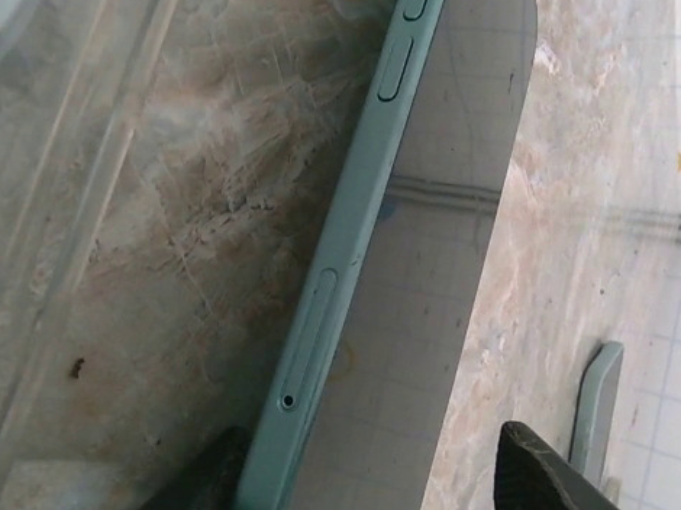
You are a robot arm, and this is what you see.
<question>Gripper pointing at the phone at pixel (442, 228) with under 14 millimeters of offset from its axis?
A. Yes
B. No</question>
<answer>B. No</answer>
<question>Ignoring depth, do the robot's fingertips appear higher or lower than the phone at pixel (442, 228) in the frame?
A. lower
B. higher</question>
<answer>A. lower</answer>
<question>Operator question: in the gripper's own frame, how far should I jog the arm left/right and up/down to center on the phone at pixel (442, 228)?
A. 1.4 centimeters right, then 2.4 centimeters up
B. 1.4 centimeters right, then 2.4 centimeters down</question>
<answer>A. 1.4 centimeters right, then 2.4 centimeters up</answer>
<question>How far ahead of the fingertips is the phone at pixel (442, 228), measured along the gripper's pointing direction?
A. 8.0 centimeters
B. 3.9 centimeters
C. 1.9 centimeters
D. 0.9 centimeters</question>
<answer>B. 3.9 centimeters</answer>
